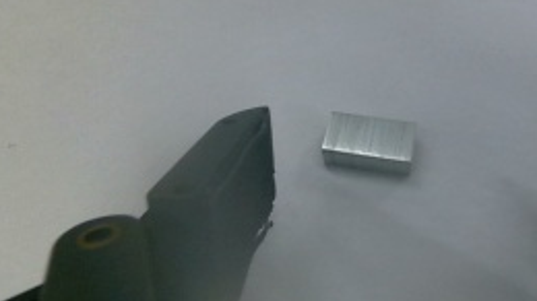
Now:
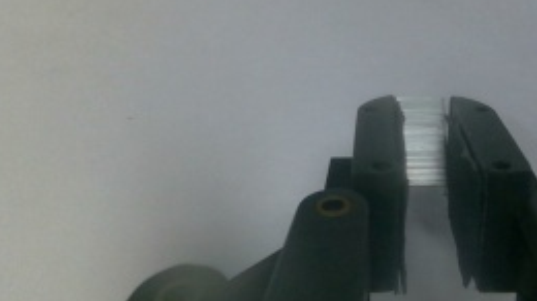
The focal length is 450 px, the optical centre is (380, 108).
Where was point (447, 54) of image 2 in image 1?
[330, 44]
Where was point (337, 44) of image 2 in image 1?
[221, 49]
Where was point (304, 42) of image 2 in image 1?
[187, 52]
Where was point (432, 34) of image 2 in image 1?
[314, 27]
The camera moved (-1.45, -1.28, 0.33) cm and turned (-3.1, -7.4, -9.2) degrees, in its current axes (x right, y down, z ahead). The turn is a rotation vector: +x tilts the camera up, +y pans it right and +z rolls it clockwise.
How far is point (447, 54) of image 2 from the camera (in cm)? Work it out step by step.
In image 1: (330, 44)
Lens distortion: small
Without the rotation = (330, 44) rotated by (3.1, 7.4, 9.2) degrees = (401, 17)
Parallax in x = 401 - 447 = -46 px
Pixels from centre = 401 - 380 = 21 px
Depth = (focal length × move right - pixels from centre × move ahead) / parallax = (450 × (-1.45) - 21 × 0.33) / (-46) = (-652.5 - 6.93) / (-46) = -659.43 / (-46) = 14.3 cm
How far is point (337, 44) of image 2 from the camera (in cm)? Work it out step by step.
In image 1: (221, 49)
Lens distortion: small
Without the rotation = (221, 49) rotated by (3.1, 7.4, 9.2) degrees = (295, 7)
Parallax in x = 295 - 337 = -42 px
Pixels from centre = 295 - 380 = -85 px
Depth = (focal length × move right - pixels from centre × move ahead) / parallax = (450 × (-1.45) - (-85) × 0.33) / (-42) = (-652.5 - (-28.05)) / (-42) = -624.45 / (-42) = 14.9 cm
